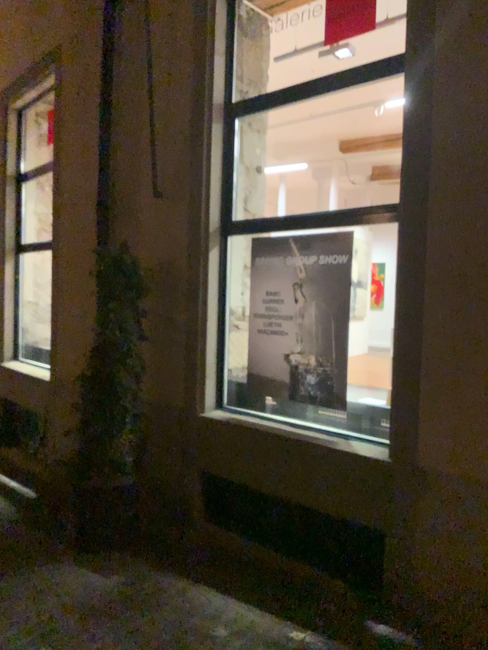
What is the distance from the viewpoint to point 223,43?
155 inches

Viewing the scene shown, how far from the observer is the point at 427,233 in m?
2.79

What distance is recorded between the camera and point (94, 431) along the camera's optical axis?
3.92 m

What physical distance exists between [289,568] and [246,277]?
214cm

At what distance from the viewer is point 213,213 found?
394cm

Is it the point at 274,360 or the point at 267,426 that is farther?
the point at 274,360

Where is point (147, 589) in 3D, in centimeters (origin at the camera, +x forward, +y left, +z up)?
(326, 57, -162)

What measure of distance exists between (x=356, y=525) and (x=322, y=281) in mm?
1494

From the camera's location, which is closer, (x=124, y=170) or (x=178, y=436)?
(x=178, y=436)

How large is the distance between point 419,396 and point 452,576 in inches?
35.3

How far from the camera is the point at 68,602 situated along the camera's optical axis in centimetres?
312

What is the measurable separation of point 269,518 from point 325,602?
2.56 ft

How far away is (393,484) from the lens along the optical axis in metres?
2.93

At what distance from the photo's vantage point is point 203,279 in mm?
3977

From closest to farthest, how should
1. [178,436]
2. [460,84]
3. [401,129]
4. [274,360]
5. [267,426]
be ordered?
[460,84] → [401,129] → [267,426] → [274,360] → [178,436]

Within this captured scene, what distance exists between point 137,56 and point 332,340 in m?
2.93

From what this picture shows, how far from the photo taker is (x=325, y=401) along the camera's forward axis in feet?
11.6

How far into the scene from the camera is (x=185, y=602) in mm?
3100

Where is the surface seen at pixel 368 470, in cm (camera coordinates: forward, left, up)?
(304, -70, -85)

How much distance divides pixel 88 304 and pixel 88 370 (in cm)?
100

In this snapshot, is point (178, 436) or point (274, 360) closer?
point (274, 360)

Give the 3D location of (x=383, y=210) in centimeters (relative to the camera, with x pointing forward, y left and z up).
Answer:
(330, -85, 65)

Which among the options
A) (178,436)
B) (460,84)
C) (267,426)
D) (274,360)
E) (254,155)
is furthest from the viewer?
(254,155)
